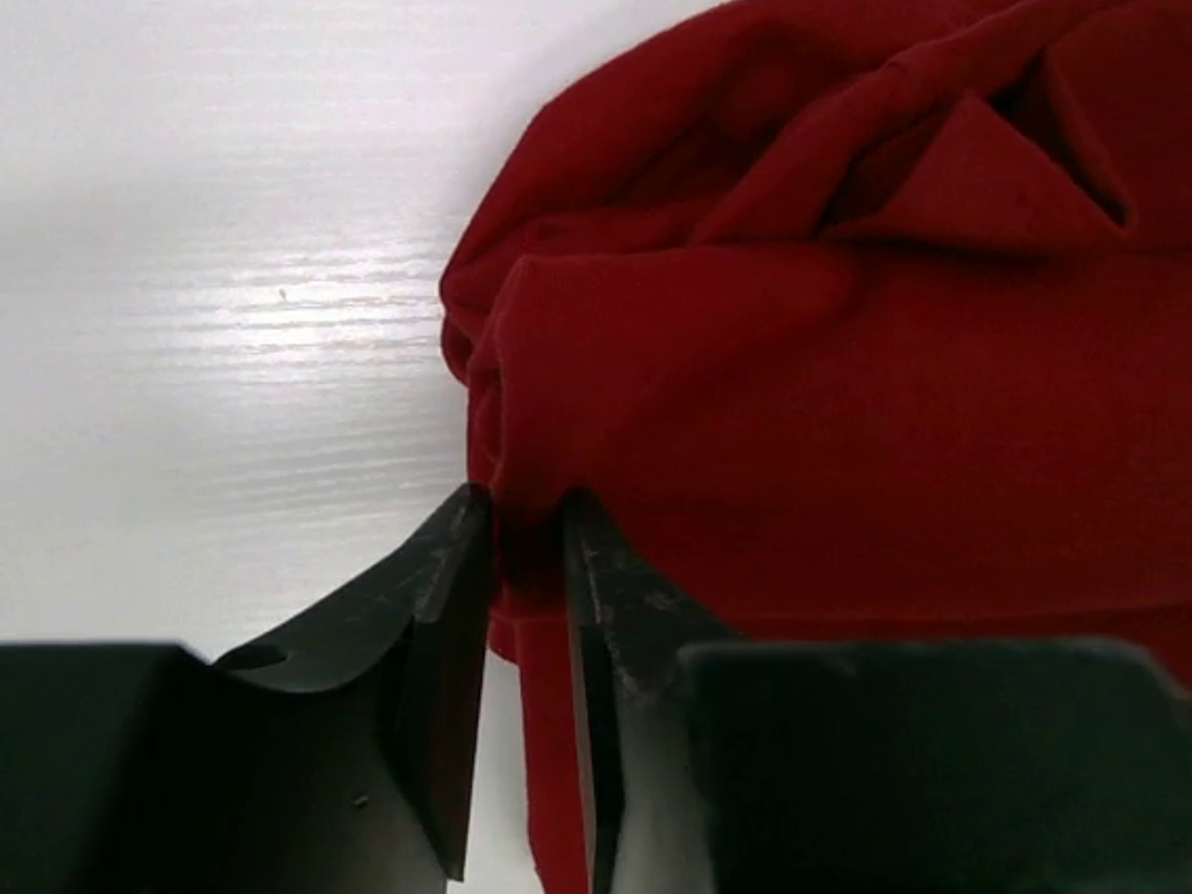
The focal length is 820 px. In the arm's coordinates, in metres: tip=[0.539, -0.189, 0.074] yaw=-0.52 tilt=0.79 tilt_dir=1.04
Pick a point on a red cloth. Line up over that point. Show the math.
Red cloth: at (844, 282)
Spot straight below the gripper: (527, 497)
Offset right in the picture ≈ 0.057 m
Offset up in the picture ≈ 0.038 m
Picture right, in the arm's axes = (cos(yaw), sin(yaw)) = (cos(-0.52), sin(-0.52)) = (0.868, -0.497)
Picture up, in the arm's axes = (-sin(yaw), cos(yaw)) = (0.497, 0.868)
Move = offset right × picture right + offset up × picture up = 0.057 × (0.868, -0.497) + 0.038 × (0.497, 0.868) = (0.068, 0.005) m
Goal = tip + move = (0.539, -0.189) + (0.068, 0.005) = (0.607, -0.184) m
Length of the move = √(0.068² + 0.005²) = 0.068 m
Lined up already (within 0.02 m)? 0.068 ≥ 0.02, so no
